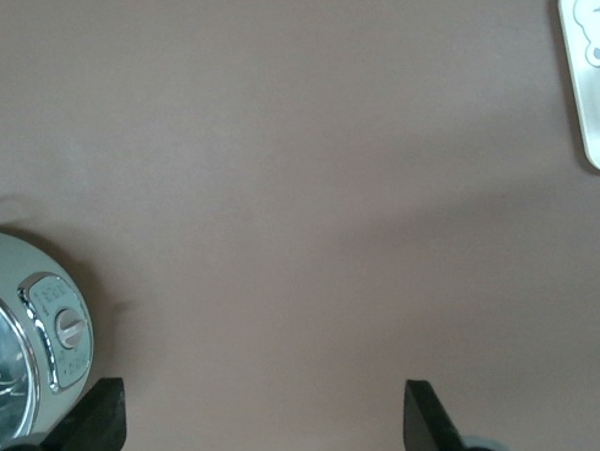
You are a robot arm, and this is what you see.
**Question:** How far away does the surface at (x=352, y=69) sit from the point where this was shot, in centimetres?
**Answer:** 52.0 centimetres.

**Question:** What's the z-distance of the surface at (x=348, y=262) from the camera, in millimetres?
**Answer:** 551 millimetres.

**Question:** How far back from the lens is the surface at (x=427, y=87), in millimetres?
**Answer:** 523 millimetres.

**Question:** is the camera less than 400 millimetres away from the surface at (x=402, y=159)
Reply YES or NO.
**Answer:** NO.

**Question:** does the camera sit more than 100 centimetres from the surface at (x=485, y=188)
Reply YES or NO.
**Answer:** NO.

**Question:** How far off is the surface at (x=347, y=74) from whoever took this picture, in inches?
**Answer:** 20.5 inches.

